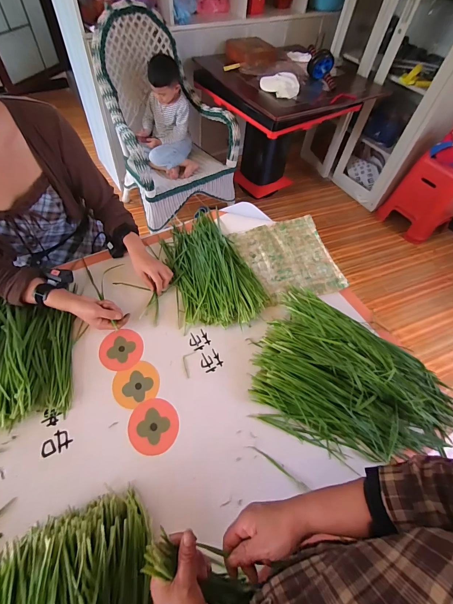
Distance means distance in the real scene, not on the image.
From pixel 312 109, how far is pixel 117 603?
1.71 m

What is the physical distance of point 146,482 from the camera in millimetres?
530

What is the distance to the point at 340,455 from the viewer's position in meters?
0.59

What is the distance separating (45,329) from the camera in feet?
2.11

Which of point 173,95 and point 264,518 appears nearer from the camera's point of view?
point 264,518

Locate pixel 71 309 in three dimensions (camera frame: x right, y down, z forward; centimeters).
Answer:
(-34.3, 1.4, 64.0)

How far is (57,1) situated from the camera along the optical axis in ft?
4.41

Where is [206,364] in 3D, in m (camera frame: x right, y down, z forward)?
(-0.046, 0.134, 0.651)

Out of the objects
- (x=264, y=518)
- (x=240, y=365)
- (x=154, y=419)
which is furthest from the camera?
(x=240, y=365)

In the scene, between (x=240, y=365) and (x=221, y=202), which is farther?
(x=221, y=202)

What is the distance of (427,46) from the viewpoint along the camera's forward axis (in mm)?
1597

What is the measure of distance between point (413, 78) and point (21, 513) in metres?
2.25

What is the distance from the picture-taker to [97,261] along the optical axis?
0.78 m

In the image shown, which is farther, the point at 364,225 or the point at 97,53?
the point at 364,225

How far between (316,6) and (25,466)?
256.7 centimetres

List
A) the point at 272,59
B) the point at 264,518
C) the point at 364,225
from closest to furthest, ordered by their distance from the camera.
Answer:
the point at 264,518 → the point at 272,59 → the point at 364,225

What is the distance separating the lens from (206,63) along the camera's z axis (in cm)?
155.1

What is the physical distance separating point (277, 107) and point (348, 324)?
3.969 ft

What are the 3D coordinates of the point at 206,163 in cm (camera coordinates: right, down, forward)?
(-11.6, -79.1, 158.8)

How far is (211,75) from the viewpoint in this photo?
1440mm

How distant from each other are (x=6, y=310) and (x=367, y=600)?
2.506ft

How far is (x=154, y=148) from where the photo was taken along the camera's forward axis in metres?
1.47

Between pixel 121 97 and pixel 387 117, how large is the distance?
173.1 centimetres
